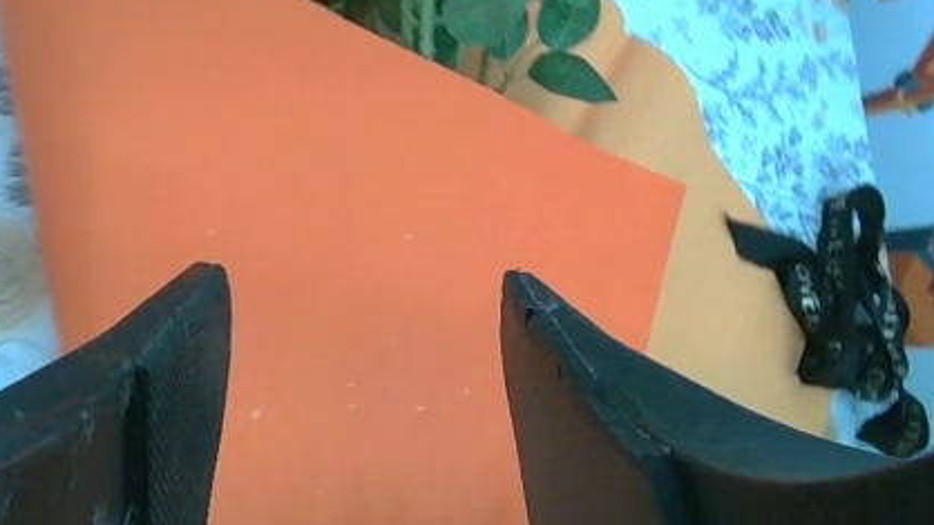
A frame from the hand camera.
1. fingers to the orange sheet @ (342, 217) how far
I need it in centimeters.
15 centimeters
